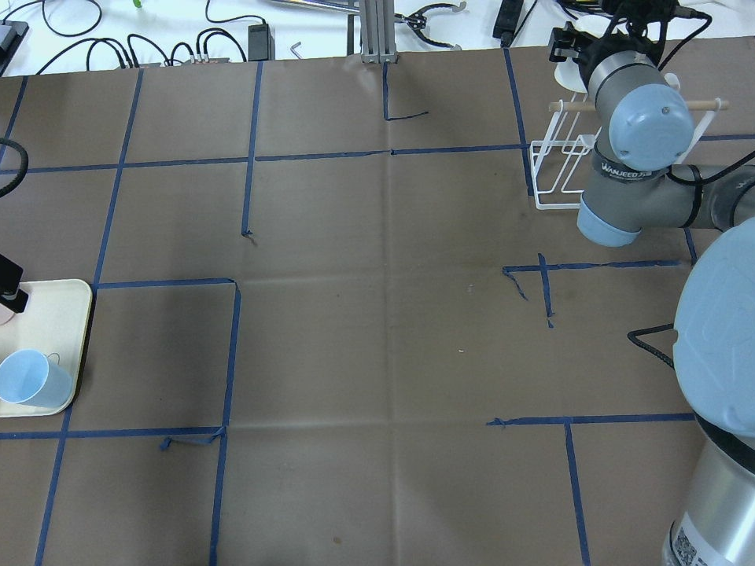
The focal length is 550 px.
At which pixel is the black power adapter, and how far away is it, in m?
(261, 43), 1.205 m
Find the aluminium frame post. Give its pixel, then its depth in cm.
(377, 16), 97.0 cm
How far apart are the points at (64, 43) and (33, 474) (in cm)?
96.9
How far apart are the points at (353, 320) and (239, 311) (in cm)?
18.2
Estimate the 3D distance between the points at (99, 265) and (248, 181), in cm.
28.6
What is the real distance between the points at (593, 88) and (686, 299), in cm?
39.3
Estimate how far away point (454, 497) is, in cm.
74.1
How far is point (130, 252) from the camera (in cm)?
93.2
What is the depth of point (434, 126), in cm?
99.9
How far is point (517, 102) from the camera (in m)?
1.008
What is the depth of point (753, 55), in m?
1.028
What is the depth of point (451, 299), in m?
0.863
